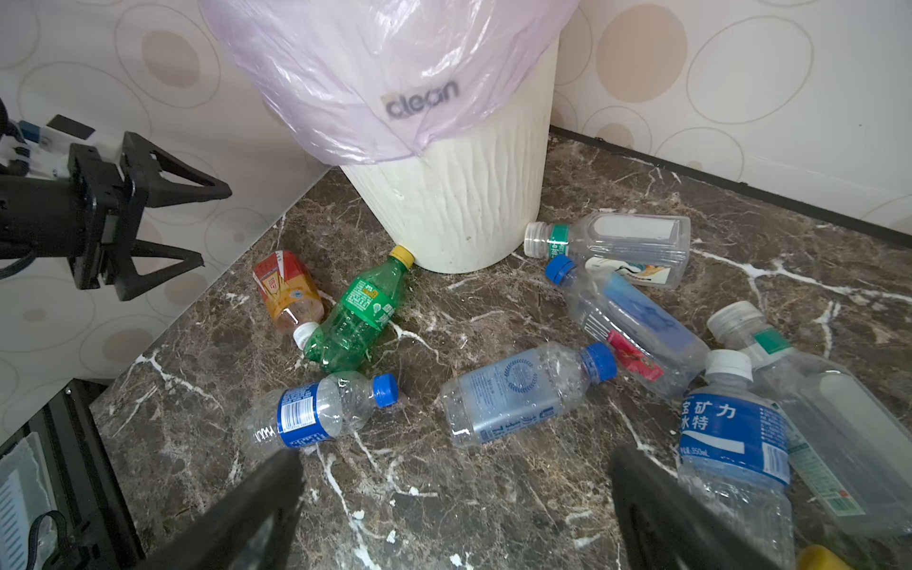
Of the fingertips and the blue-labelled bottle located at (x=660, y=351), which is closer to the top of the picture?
The blue-labelled bottle located at (x=660, y=351).
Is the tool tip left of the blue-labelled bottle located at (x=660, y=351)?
Yes.
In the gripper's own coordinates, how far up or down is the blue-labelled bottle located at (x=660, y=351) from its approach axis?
Down by 8.5 cm.
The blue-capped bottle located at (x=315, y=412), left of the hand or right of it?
Left.
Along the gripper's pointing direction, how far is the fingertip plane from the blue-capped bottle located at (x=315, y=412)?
16.3 cm.
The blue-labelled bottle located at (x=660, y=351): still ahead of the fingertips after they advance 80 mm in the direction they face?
Yes.
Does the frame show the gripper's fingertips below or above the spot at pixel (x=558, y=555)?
Above.
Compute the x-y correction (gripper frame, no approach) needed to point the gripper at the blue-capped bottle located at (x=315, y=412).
Left by 13.4 cm / down by 15.9 cm.
